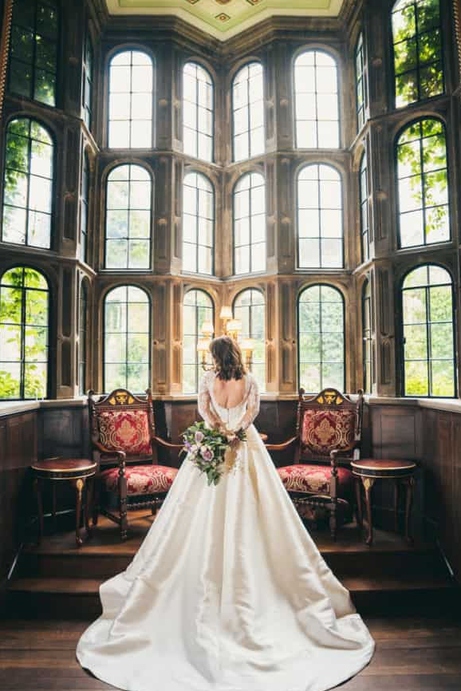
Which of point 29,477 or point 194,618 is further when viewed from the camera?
point 29,477

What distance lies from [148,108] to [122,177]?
3.09 feet

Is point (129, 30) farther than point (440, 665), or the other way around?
point (129, 30)

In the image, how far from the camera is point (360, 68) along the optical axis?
5.91 meters

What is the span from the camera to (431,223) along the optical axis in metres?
5.06

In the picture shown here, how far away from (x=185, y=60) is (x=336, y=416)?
477 cm

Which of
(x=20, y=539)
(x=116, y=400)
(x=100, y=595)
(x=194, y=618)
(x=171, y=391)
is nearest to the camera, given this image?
(x=194, y=618)

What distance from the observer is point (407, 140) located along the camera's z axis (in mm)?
5297

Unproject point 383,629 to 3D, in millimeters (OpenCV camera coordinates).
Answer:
(983, 1826, 3466)

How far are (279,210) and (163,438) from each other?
116 inches

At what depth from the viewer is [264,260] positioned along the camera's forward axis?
6373 millimetres

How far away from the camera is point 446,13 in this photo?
4929mm

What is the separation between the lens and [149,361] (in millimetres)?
6110

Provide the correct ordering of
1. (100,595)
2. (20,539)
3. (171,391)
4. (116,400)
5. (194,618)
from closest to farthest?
(194,618), (100,595), (20,539), (116,400), (171,391)

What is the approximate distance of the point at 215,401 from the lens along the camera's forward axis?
376 cm

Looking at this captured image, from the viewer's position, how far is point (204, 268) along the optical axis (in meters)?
6.56

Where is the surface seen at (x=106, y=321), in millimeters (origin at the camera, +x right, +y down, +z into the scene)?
(-1438, -277, 6127)

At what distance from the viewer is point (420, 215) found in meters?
5.16

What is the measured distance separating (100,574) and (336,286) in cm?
390

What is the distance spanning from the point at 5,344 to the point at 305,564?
10.8 feet

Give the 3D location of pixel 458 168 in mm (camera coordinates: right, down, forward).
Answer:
(2117, -1644, 4839)

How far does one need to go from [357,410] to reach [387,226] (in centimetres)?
191
